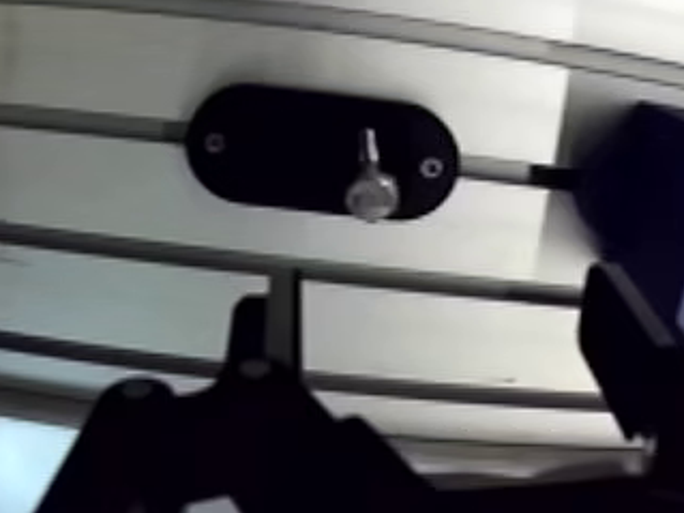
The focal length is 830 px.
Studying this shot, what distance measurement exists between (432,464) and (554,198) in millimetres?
128

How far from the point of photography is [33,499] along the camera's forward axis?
35.1 cm

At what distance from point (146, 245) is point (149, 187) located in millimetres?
28

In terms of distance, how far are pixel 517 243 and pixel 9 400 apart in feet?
0.756

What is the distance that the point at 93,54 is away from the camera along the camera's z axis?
300mm

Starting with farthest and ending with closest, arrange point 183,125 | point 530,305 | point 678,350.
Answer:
point 530,305 > point 183,125 > point 678,350

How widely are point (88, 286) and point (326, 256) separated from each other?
0.327ft

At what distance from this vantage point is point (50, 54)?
299mm

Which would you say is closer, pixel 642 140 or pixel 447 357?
pixel 642 140

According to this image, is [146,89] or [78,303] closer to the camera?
[146,89]

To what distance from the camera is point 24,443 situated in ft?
1.115

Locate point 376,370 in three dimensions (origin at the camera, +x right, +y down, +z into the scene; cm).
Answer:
(1.5, 4.8, 35.0)

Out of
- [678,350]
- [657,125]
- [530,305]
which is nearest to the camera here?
[678,350]

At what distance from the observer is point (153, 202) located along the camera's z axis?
321mm

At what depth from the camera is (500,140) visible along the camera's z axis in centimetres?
31.9

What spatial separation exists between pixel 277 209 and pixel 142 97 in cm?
6.9

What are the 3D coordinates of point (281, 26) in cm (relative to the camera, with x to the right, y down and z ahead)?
(-2.2, -8.6, 30.1)

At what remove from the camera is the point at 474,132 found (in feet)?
1.043

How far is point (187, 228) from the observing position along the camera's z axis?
32.5cm

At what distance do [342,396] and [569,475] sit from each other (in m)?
0.113

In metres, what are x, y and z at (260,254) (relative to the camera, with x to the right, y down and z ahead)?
(-0.033, -0.001, 0.332)

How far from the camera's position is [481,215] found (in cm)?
32.9

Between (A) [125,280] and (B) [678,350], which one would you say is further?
(A) [125,280]
